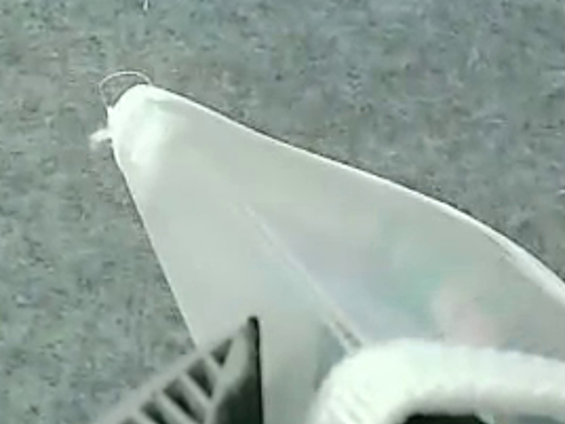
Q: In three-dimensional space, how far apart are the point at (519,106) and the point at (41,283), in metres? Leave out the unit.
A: 0.168
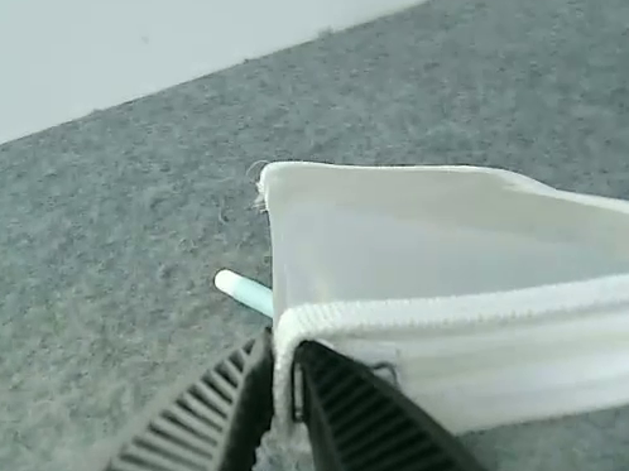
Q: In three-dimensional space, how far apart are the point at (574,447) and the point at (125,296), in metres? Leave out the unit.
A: 0.198
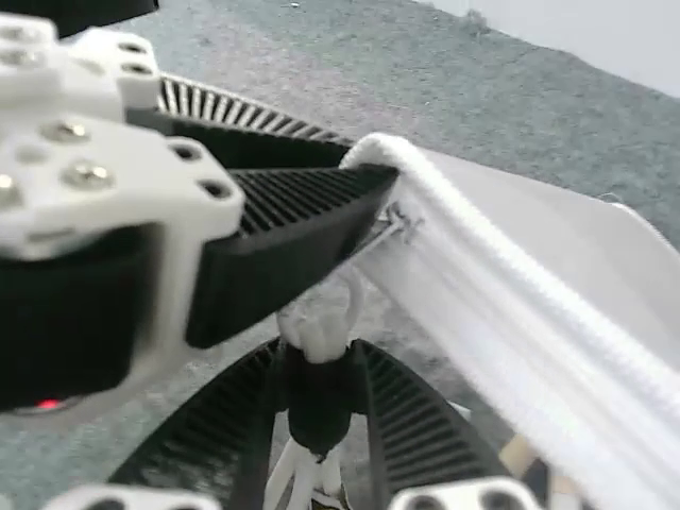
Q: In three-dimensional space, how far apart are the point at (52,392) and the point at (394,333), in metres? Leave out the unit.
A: 0.168
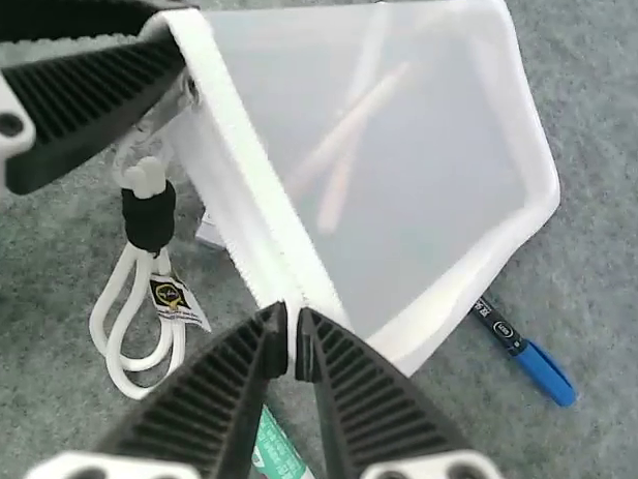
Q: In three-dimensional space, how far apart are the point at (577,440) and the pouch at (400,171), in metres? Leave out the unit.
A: 0.179
